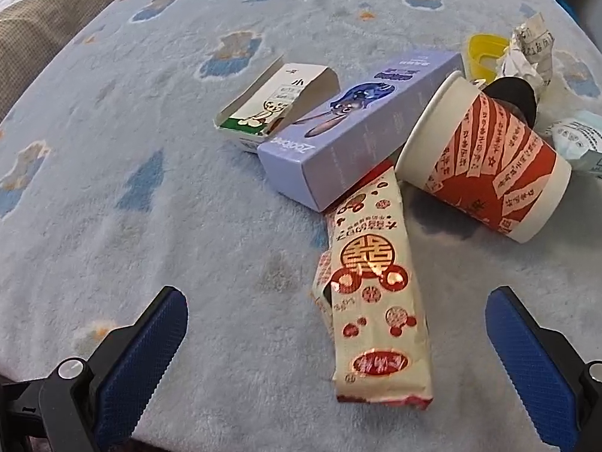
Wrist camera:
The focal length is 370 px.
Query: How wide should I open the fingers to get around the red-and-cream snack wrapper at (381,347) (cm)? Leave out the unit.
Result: 3.3
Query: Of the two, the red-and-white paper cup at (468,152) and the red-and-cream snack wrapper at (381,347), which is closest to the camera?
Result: red-and-cream snack wrapper
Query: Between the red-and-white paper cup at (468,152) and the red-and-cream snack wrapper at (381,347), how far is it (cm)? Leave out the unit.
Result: 9.7
